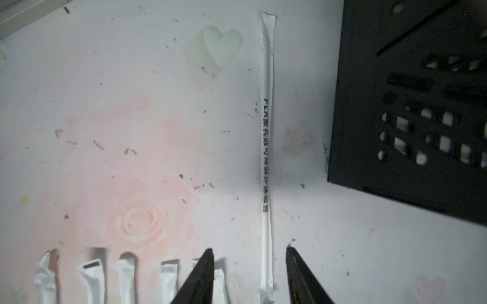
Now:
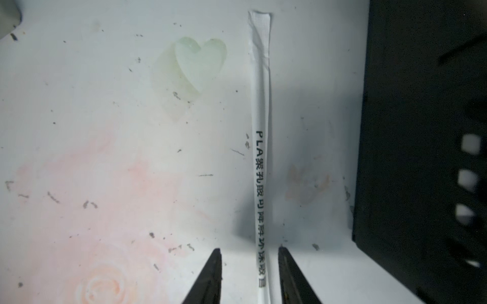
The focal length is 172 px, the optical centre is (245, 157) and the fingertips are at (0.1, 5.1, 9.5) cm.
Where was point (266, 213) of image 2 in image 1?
[270, 158]
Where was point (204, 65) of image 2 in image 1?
[225, 49]
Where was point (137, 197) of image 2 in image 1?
[170, 147]
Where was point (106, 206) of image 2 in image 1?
[144, 152]
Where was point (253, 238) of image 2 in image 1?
[259, 178]
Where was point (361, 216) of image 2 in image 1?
[333, 160]
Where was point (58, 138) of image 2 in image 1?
[104, 96]
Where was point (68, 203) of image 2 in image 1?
[111, 150]
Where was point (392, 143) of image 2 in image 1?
[352, 107]
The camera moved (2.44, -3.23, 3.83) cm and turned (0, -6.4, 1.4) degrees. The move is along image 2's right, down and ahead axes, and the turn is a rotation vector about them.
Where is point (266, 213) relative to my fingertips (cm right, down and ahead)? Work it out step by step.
Same point in image 1: (270, 158)
Lens distortion: small, but non-square pixels can throw off triangulation
Estimated depth: about 11.3 cm
Right of the camera: about 1.4 cm
Down from the camera: about 3.4 cm
Offset = (right, down, depth) - fingertips = (1.4, 3.4, 11.3) - (0.1, 5.1, 9.5) = (1.3, -1.7, 1.8) cm
Between the fingers? no
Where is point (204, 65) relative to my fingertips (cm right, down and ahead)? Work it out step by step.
Same point in image 1: (225, 49)
Lens distortion: small
With the camera's turn undone = (225, 49) rotated by (0, 6.4, -1.4) degrees = (242, 50)
Shift in x = 242 - 204 = 38 px
Pixels from centre = 242 - 245 = -3 px
Depth = (focal length * move right - pixels from centre * move ahead) / shift = (172 * 2.44 - (-3) * 3.83) / 38 = (419.68 - (-11.49)) / 38 = 431.17 / 38 = 11.3 cm
Right of the camera: about -2.8 cm
Down from the camera: about -5.7 cm
Offset = (right, down, depth) - fingertips = (-2.8, -5.7, 11.3) - (0.1, 5.1, 9.5) = (-2.9, -10.8, 1.8) cm
Between the fingers? no
